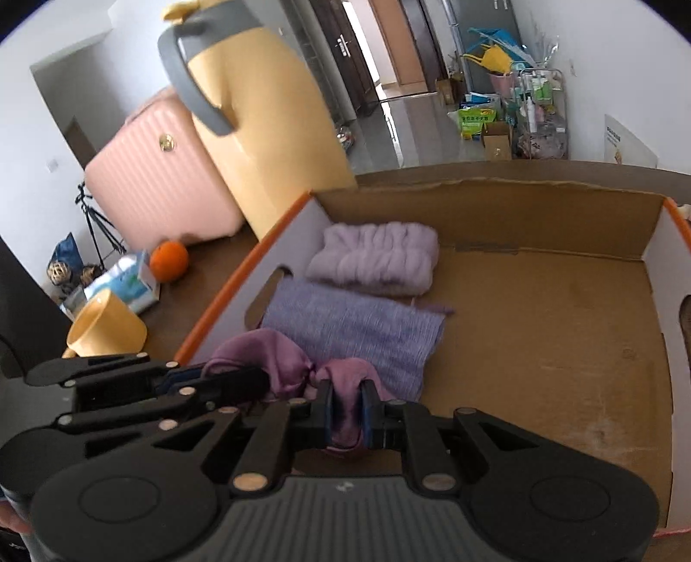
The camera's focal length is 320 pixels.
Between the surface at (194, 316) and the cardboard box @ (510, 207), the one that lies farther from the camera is the surface at (194, 316).
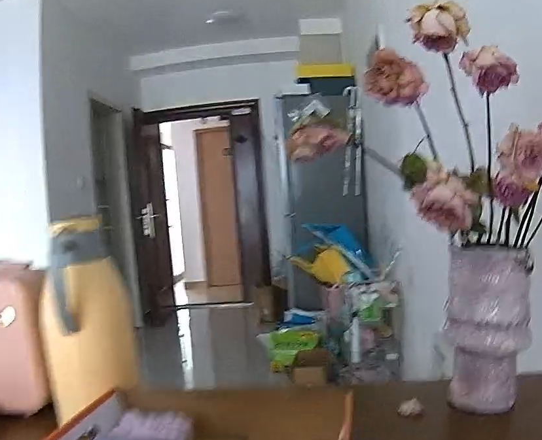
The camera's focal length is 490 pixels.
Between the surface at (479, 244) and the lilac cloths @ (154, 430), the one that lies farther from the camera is the surface at (479, 244).
